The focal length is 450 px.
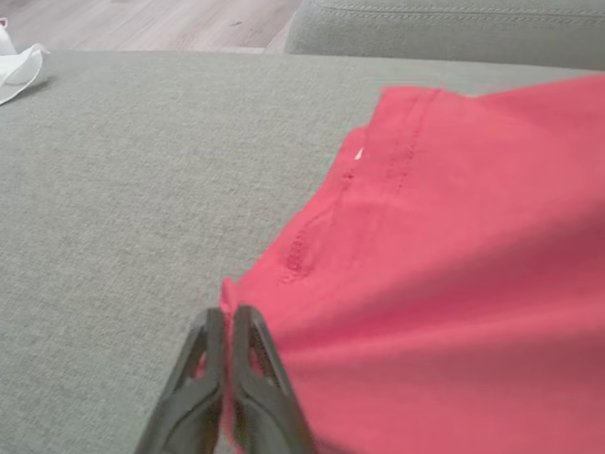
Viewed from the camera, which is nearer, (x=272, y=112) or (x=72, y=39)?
(x=272, y=112)

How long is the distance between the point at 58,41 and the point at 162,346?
5.359ft

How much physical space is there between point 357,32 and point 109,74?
281mm

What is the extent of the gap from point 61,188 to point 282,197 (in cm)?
12.5

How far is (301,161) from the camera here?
0.241 metres

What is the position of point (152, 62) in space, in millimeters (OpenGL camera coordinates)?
(-121, 132, -368)

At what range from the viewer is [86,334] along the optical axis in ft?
0.556

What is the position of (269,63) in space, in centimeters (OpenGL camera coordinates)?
(-2.6, 11.9, -35.1)

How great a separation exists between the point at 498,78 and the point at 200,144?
0.189m

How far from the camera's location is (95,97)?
321mm

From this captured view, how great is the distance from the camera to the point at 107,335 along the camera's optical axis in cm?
16.8

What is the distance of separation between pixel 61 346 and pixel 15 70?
268mm

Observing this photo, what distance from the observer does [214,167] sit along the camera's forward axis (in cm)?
24.2

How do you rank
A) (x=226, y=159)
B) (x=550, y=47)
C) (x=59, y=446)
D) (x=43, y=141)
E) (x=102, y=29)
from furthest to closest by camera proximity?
(x=102, y=29)
(x=550, y=47)
(x=43, y=141)
(x=226, y=159)
(x=59, y=446)

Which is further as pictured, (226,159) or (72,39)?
(72,39)

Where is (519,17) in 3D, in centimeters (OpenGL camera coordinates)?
(20.0, 19.4, -48.6)

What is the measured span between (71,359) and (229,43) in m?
1.297

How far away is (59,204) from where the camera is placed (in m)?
0.228

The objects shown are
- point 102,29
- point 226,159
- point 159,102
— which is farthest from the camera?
point 102,29

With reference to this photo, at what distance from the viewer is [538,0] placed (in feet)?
1.591

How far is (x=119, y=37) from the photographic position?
4.692ft

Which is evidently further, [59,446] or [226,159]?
[226,159]

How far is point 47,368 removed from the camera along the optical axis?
15.9 centimetres
